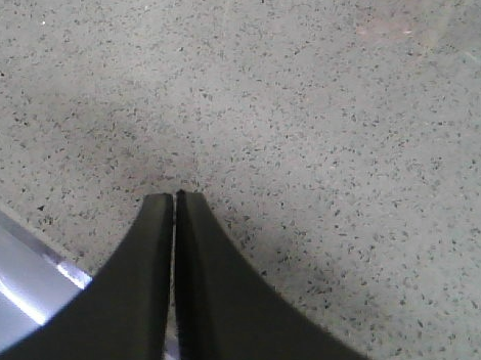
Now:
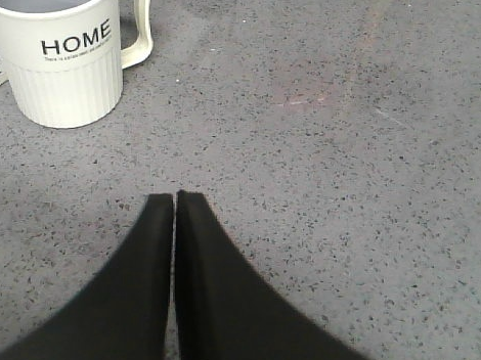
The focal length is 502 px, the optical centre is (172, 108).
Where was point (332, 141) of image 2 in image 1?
[435, 65]
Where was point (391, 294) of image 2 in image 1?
[478, 224]
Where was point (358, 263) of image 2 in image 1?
[448, 189]
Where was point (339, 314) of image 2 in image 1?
[420, 234]
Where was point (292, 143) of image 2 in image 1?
[391, 61]
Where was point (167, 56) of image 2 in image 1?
out of view
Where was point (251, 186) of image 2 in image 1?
[341, 97]
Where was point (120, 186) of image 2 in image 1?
[204, 77]
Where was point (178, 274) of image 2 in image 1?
on the gripper
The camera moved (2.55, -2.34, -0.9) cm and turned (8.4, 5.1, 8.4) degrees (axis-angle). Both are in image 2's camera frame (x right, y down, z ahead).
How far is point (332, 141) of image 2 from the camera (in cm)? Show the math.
Same point in image 1: (435, 65)
Lens distortion: small
Without the rotation = (435, 65) rotated by (-8.4, -5.1, -8.4) degrees = (376, 106)
Shift in x = 376 − 332 = 44 px
Pixels from centre = 376 − 172 = 204 px
Depth = (focal length × move right − pixels from centre × move ahead) / shift = (502 × 2.55 − 204 × (-0.9)) / 44 = (1280.1 − (-183.6)) / 44 = 1463.7 / 44 = 33.3 cm
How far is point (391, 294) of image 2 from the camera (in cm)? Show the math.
Same point in image 1: (478, 224)
Lens distortion: small
Without the rotation = (478, 224) rotated by (-8.4, -5.1, -8.4) degrees = (448, 253)
Shift in x = 448 − 391 = 57 px
Pixels from centre = 448 − 172 = 276 px
Depth = (focal length × move right − pixels from centre × move ahead) / shift = (502 × 2.55 − 276 × (-0.9)) / 57 = (1280.1 − (-248.4)) / 57 = 1528.5 / 57 = 26.8 cm
